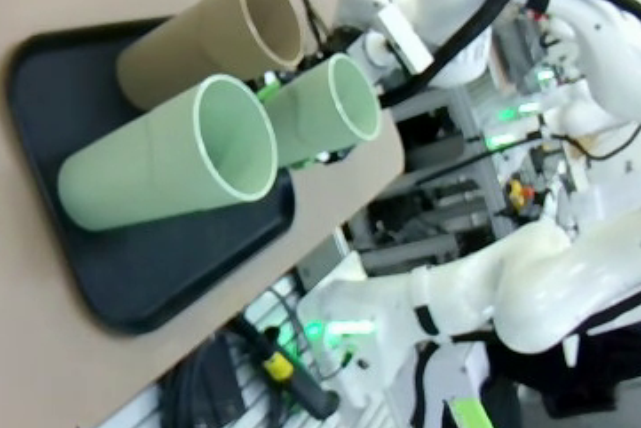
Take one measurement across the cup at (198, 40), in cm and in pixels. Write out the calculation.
Real size ~ 16.6 cm
Endpoints: (117, 63), (295, 13)
Apparent size = sqrt((295 - 117)**2 + (63 - 13)**2) = 185 px
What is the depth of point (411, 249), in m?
2.430
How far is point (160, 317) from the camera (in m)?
0.543
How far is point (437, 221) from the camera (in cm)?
262.2
